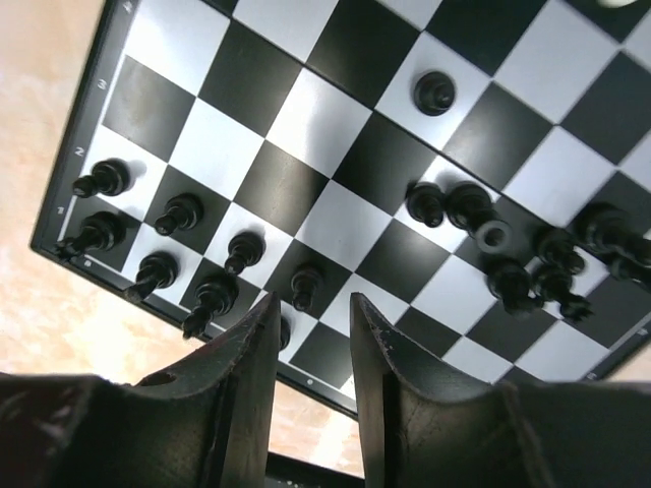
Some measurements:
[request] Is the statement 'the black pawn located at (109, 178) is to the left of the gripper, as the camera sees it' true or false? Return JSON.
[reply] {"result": "true"}
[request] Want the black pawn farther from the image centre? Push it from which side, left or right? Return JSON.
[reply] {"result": "right"}
